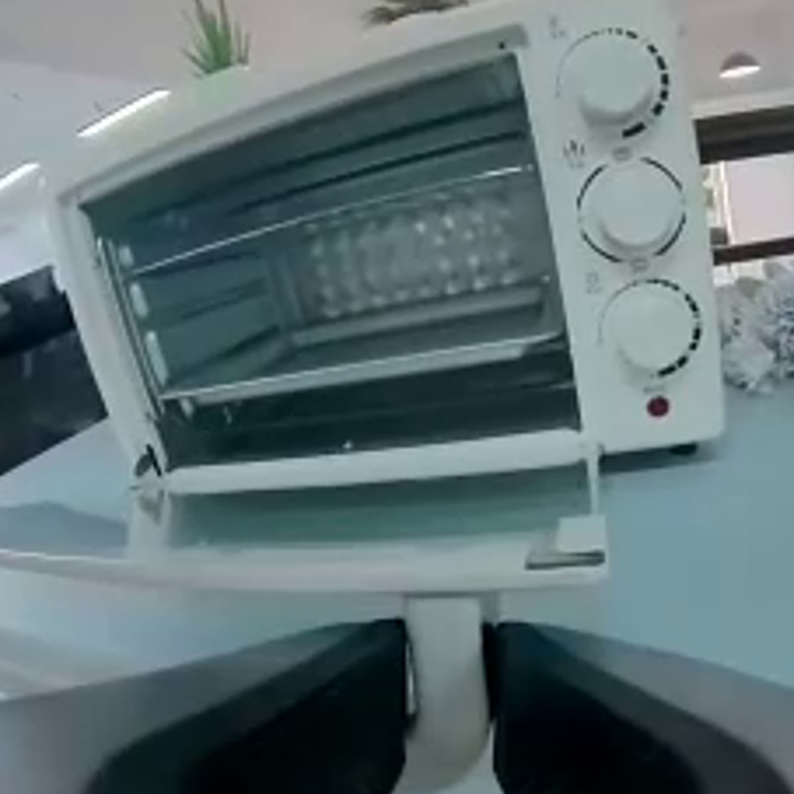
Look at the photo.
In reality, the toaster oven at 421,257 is 25 cm wide.
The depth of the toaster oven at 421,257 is 53 cm.
